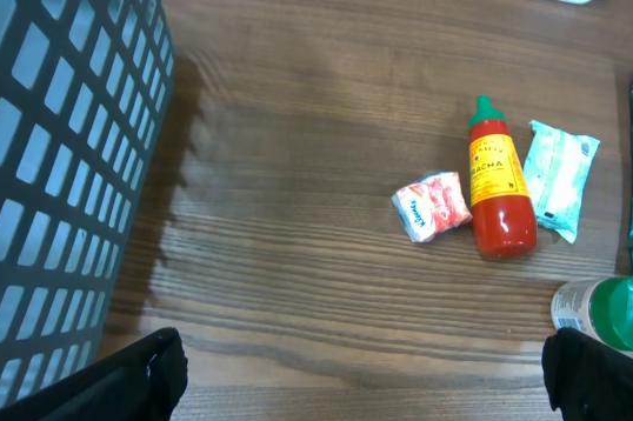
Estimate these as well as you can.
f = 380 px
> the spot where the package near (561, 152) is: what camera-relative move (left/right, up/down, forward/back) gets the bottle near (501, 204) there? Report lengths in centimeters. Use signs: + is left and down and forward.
[-8.5, -5.8, 5.2]
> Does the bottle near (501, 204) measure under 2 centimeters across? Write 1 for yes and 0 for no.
0
